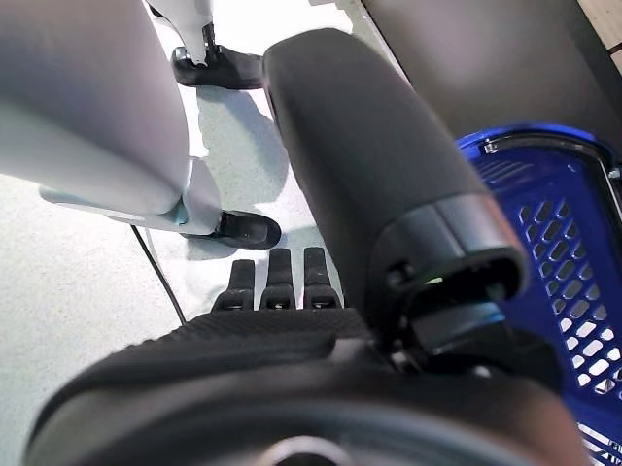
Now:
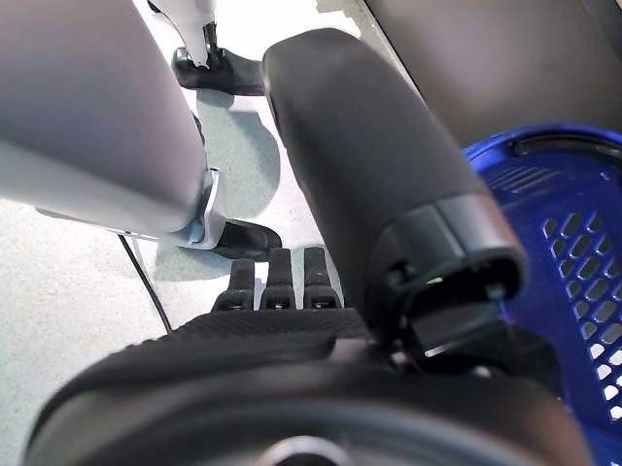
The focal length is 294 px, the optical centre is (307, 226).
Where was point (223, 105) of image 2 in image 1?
[221, 101]
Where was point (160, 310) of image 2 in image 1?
[172, 296]
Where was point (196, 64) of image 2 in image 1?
[195, 62]
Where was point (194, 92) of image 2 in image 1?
[194, 89]
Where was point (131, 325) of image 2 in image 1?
[145, 310]
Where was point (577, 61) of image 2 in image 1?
[552, 59]
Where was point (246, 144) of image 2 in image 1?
[245, 138]
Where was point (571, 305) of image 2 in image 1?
[544, 284]
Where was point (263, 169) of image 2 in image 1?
[262, 162]
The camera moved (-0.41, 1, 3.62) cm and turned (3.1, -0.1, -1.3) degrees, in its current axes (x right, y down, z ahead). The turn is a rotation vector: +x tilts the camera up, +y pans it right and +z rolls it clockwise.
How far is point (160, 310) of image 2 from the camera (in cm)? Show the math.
In image 1: (172, 296)
Lens distortion: small
Corrected for the turn = (172, 296) rotated by (-3.1, 0.1, 1.3) degrees = (169, 310)
Parallax in x = 169 - 160 = 9 px, too small to triangulate
Depth: about 48.4 cm
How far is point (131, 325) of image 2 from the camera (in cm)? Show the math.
In image 1: (145, 310)
Lens distortion: small
Corrected for the turn = (145, 310) rotated by (-3.1, 0.1, 1.3) degrees = (141, 324)
Parallax in x = 141 - 131 = 10 px
Pixels from centre = 141 - 307 = -166 px
Depth = (focal length * move right - pixels from centre * move ahead) / parallax = (294 * (-0.41) - (-166) * 3.62) / 10 = (-120.54 - (-600.92)) / 10 = 480.38 / 10 = 48.0 cm
